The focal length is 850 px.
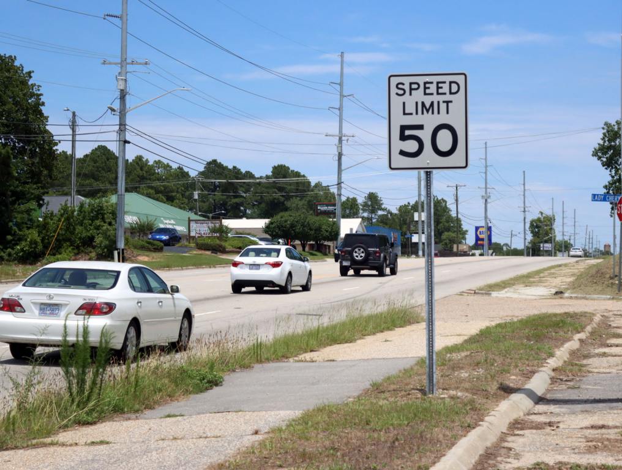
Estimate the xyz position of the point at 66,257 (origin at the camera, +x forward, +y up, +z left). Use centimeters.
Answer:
(4347, -118, 1258)

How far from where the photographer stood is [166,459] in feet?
20.3

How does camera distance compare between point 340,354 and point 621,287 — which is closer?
point 340,354

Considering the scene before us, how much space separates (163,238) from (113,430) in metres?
62.0

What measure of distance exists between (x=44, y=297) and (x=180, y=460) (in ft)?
21.4

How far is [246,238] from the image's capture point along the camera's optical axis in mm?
78812

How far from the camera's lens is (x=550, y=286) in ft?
111

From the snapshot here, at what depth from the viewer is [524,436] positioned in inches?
289

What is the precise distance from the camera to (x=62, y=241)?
153 ft

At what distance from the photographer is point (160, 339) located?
13.2 m

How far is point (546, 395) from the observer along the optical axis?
955 cm

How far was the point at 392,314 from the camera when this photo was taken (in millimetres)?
18109

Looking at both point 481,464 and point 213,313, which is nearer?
point 481,464

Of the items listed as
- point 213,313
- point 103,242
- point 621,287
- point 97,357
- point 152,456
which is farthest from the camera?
point 103,242

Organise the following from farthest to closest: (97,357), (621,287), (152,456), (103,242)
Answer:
(103,242) → (621,287) → (97,357) → (152,456)

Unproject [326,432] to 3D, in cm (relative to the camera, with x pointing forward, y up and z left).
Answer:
(678, -158, -13)

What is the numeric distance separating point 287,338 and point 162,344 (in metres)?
2.07

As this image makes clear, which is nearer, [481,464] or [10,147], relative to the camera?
[481,464]

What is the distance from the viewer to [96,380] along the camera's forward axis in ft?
27.3

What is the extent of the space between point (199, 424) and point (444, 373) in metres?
3.62

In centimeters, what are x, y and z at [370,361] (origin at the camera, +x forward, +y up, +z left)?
(1218, -182, -85)

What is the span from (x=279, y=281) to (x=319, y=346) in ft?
43.8

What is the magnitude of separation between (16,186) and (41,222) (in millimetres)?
2790
